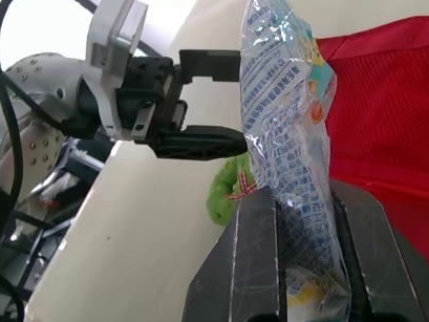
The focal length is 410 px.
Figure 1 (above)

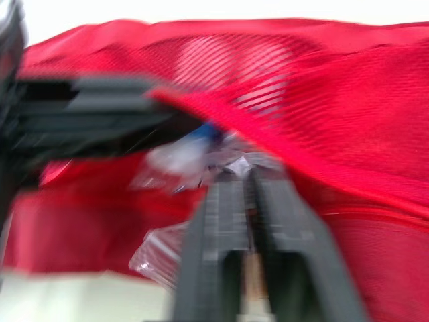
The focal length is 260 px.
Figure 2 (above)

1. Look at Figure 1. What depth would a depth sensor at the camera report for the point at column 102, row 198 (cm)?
64.4
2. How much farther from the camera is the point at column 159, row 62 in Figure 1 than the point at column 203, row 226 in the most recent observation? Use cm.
24.1
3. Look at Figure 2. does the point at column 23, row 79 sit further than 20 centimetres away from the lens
No
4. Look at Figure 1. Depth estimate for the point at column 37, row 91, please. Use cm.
30.8
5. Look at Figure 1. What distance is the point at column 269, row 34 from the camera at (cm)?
9.3
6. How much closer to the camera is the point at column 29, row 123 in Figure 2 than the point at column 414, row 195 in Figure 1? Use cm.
13.0
